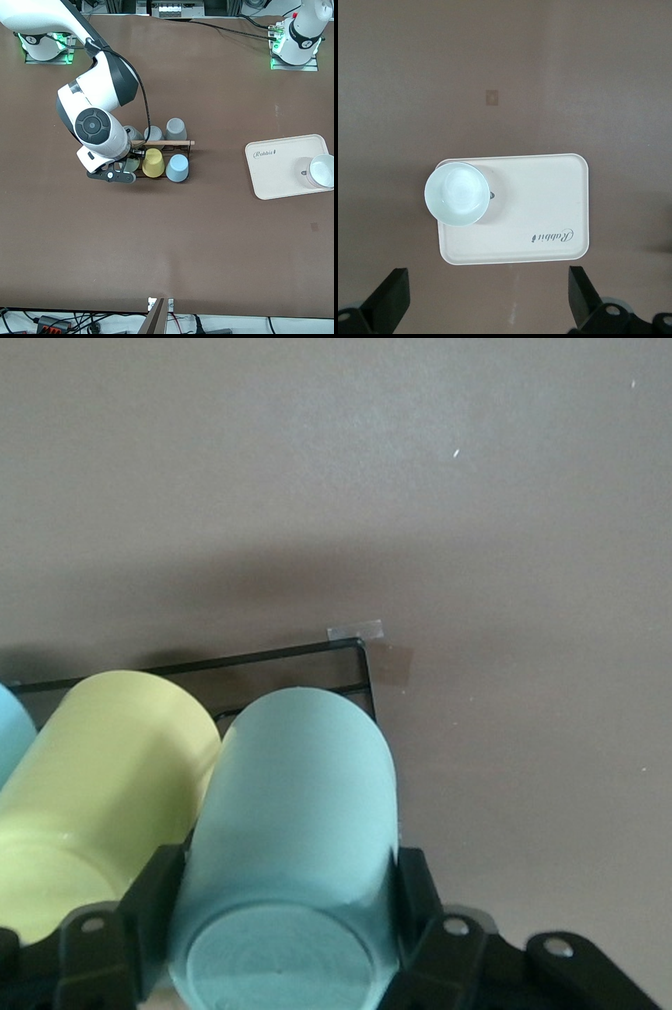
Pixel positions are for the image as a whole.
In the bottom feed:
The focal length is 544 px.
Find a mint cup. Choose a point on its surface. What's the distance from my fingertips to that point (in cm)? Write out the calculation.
Where the fingertips would meet: pixel (294, 873), depth ≈ 16.4 cm
Mint cup: pixel (288, 863), depth ≈ 12.0 cm
Ahead = object depth - fingertip depth = 12.0 - 16.4 = -4.4 cm
Right of the fingertips ≈ 0.2 cm
Down from the fingertips ≈ -1.8 cm
Straight-line distance = √(ahead² + right² + down²) = √((-4.4)² + 0.2² + (-1.8)²) = 4.8 cm
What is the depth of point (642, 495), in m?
0.274
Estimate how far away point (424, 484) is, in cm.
27.3
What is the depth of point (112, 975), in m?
0.092
